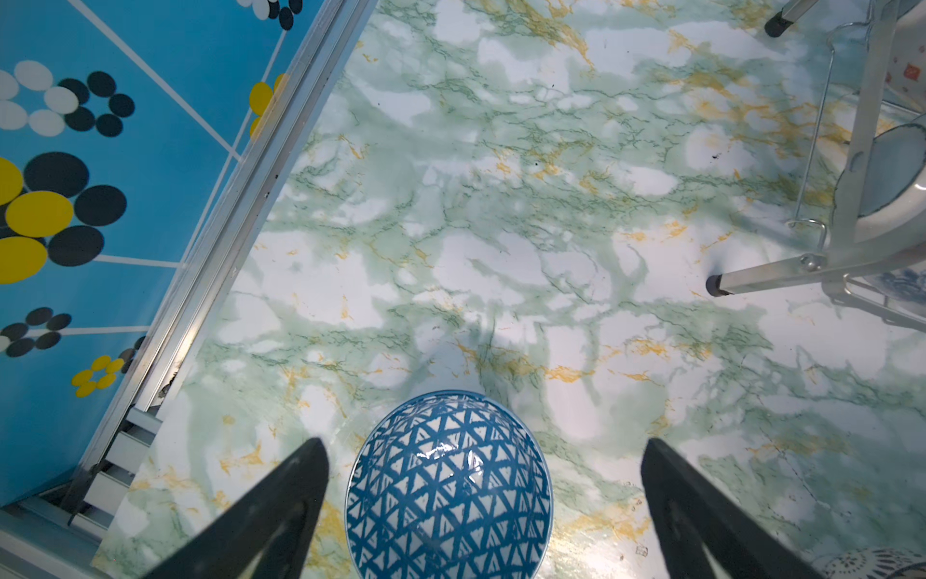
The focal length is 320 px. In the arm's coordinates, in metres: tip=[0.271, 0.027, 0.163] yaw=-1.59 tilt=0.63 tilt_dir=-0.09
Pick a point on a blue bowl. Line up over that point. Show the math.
Blue bowl: at (449, 495)
Where the gripper would land: (470, 391)
Offset right in the image ≈ -0.014 m
Offset up in the image ≈ -0.073 m
Image right, in the arm's axes = (cos(yaw), sin(yaw)) = (cos(-1.59), sin(-1.59)) = (-0.019, -1.000)
Image up, in the arm's axes = (-sin(yaw), cos(yaw)) = (1.000, -0.019)
Move = offset right * image right + offset up * image up = -0.014 * (-0.019, -1.000) + (-0.073) * (1.000, -0.019) = (-0.073, 0.015) m
New position = tip + move = (0.271, 0.027) + (-0.073, 0.015) = (0.198, 0.042) m
Distance to move = sqrt((-0.073)^2 + 0.015^2) = 0.075 m
Lined up already (within 0.02 m)? 0.075 >= 0.02, so no
